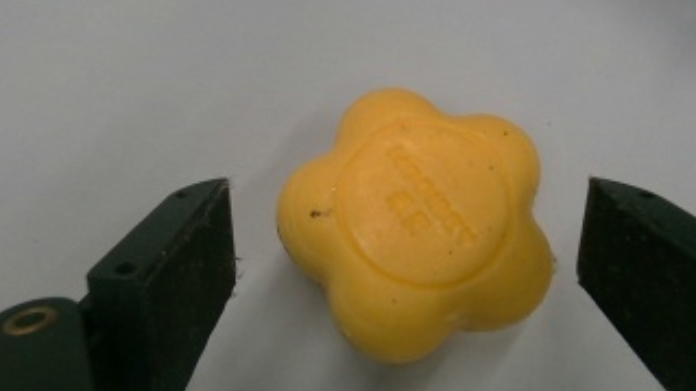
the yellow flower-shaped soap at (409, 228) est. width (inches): 2.3
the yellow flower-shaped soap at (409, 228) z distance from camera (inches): 4.0
